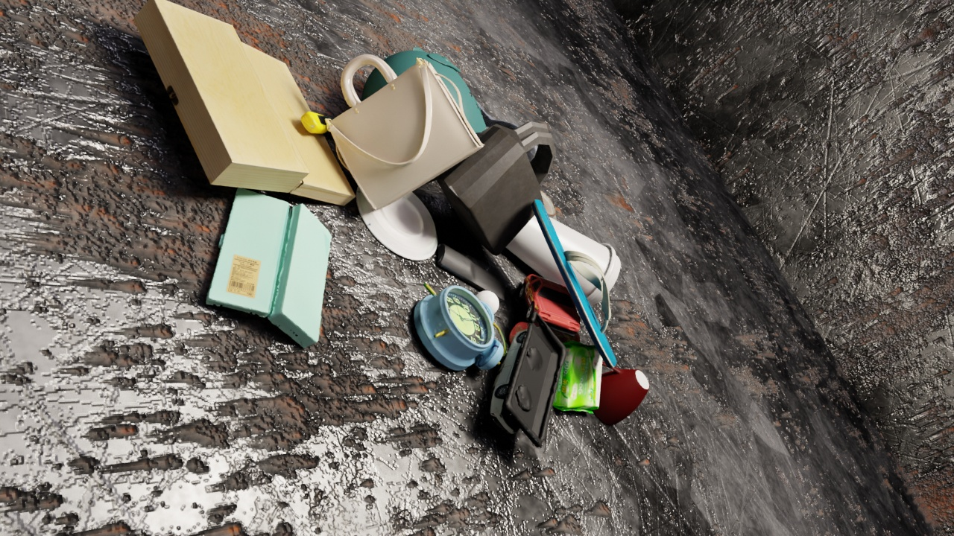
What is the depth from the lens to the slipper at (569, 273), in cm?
109.7
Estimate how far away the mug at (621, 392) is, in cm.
116.3
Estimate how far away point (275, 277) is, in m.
0.780
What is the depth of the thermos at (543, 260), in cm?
125.3
